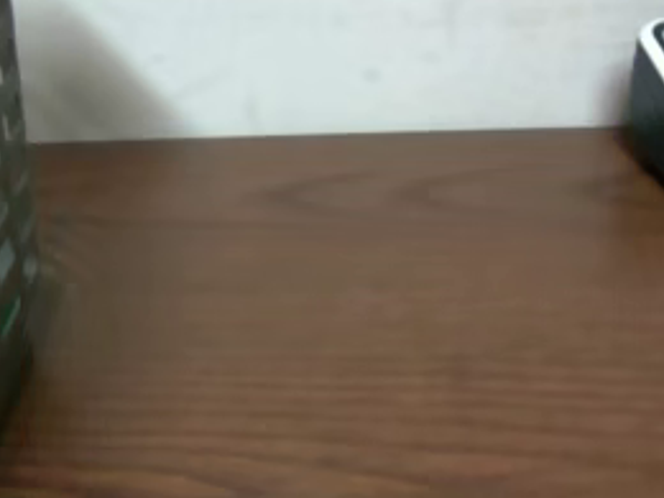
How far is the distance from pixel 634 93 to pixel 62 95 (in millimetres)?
401

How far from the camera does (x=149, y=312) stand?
0.428m

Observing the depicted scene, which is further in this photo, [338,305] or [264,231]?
[264,231]

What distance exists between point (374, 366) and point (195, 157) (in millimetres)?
268

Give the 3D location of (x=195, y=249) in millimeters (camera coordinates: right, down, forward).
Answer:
(-78, 0, 480)

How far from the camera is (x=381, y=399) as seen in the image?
1.194 feet

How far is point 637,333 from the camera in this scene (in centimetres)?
39.6

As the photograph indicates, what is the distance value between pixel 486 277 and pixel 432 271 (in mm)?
29

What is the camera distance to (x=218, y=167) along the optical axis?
1.886 feet

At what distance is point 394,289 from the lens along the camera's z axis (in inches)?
17.23

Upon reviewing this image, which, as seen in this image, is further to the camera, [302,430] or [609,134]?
[609,134]

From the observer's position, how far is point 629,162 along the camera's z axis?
559 millimetres

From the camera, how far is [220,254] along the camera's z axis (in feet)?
1.561

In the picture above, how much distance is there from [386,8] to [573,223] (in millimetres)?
200

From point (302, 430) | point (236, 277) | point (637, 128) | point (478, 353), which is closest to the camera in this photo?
point (302, 430)

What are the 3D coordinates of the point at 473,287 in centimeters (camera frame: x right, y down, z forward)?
(7.5, 2.0, 43.7)

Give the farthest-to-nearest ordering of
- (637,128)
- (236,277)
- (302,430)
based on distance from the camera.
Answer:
1. (637,128)
2. (236,277)
3. (302,430)

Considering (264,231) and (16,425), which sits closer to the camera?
(16,425)

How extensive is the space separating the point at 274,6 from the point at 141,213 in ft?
0.561

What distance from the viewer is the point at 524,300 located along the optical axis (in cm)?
42.3

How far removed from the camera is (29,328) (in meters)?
0.419

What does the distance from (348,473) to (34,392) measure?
15.2 centimetres

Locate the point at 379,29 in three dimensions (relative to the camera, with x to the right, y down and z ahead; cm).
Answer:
(3.3, -15.2, 57.7)
